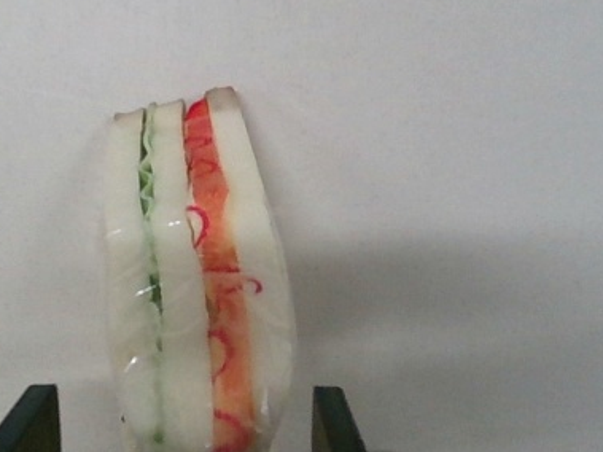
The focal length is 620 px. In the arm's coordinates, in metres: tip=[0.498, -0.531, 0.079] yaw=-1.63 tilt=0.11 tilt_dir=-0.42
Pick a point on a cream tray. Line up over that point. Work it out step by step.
Cream tray: pixel (484, 110)
Where the gripper would land: (189, 409)
Gap right in the picture ≈ 0.112 m
Gap up in the picture ≈ 0.086 m
Picture right, in the arm's axes = (cos(yaw), sin(yaw)) = (cos(-1.63), sin(-1.63)) = (-0.059, -0.998)
Picture up, in the arm's axes = (-sin(yaw), cos(yaw)) = (0.998, -0.059)
Move = gap right * picture right + gap up * picture up = 0.112 * (-0.059, -0.998) + 0.086 * (0.998, -0.059) = (0.079, -0.117) m
New position = tip + move = (0.498, -0.531) + (0.079, -0.117) = (0.577, -0.648) m
Distance to move = sqrt(0.079^2 + (-0.117)^2) = 0.141 m
Lined up before moving (within 0.02 m)? 0.141 >= 0.02, so no
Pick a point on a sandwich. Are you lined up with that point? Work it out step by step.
Sandwich: pixel (198, 317)
Where the gripper would land: (189, 409)
Gap right in the picture ≈ 0.003 m
Gap up in the picture ≈ 0.025 m
Picture right, in the arm's axes = (cos(yaw), sin(yaw)) = (cos(-1.63), sin(-1.63)) = (-0.059, -0.998)
Picture up, in the arm's axes = (-sin(yaw), cos(yaw)) = (0.998, -0.059)
Move = gap right * picture right + gap up * picture up = 0.003 * (-0.059, -0.998) + 0.025 * (0.998, -0.059) = (0.025, -0.004) m
New position = tip + move = (0.498, -0.531) + (0.025, -0.004) = (0.523, -0.535) m
Distance to move = sqrt(0.025^2 + (-0.004)^2) = 0.025 m
Lined up (within 0.02 m)? 0.025 >= 0.02, so no
